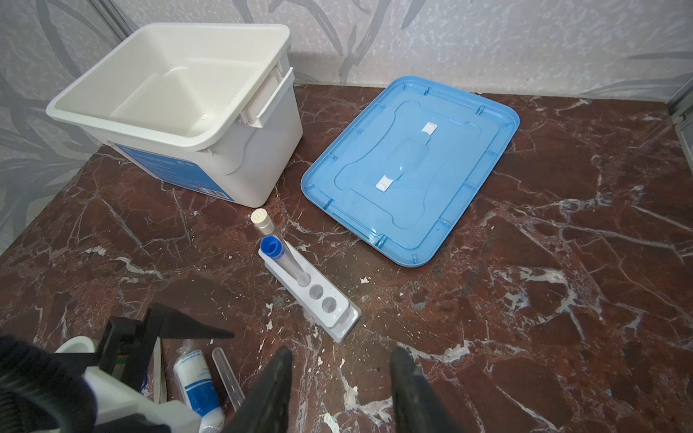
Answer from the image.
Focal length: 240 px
How far does the spot at pixel (126, 327) lie from the point of view of this shot in metres? Digits only.

0.181

Based on this photo, what's the distance between the spot at pixel (126, 327) and the spot at pixel (184, 167) in metres? Digits only.

0.243

Along the camera's viewing axis, how much farther is the spot at pixel (60, 128) than the spot at pixel (115, 239) in metres? Digits only.

0.135

Estimate depth: the spot at pixel (599, 237). In metres, please. Digits only.

0.319

So how far away from us is the spot at pixel (378, 82) in this picture in metres? Digits only.

0.562

Guess how far the spot at pixel (184, 167) is from the lens. In metres, please. Digits only.

0.362

